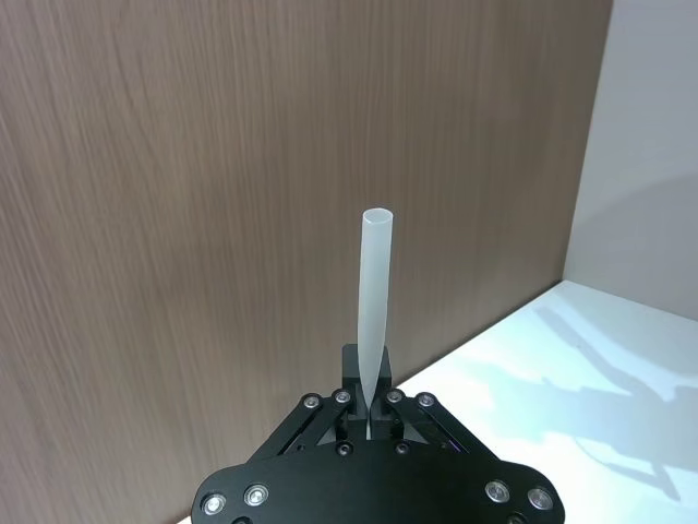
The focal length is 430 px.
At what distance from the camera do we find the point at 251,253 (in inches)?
13.32

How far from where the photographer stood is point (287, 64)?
30.9cm

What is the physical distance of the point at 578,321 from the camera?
65.7 centimetres

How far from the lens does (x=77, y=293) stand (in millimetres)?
266

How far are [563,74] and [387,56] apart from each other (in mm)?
330

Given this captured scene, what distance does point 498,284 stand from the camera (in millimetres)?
627

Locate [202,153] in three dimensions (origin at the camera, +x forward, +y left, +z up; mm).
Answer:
(290, 99, 75)

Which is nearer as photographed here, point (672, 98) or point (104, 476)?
point (104, 476)

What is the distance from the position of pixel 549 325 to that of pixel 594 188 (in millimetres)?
241

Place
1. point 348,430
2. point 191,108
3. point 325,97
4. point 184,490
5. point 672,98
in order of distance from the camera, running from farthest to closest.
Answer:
point 672,98
point 184,490
point 325,97
point 191,108
point 348,430

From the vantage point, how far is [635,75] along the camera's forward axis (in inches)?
23.79

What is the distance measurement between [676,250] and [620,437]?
1.139 feet

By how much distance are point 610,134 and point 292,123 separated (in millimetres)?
558

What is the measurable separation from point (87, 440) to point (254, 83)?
0.903ft

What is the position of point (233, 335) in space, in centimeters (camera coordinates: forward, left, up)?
(35.1, 9.3, -5.8)

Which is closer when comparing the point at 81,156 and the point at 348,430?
the point at 348,430

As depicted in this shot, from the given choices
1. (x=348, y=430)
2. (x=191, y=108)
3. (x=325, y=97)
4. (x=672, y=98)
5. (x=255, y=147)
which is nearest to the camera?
(x=348, y=430)

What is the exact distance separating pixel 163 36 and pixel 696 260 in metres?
0.731

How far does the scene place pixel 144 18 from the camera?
0.803 feet

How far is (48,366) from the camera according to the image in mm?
267

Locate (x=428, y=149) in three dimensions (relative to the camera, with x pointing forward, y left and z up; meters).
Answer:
(0.435, -0.081, 0.117)

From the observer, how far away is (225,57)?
11.03 inches

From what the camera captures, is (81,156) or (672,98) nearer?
(81,156)
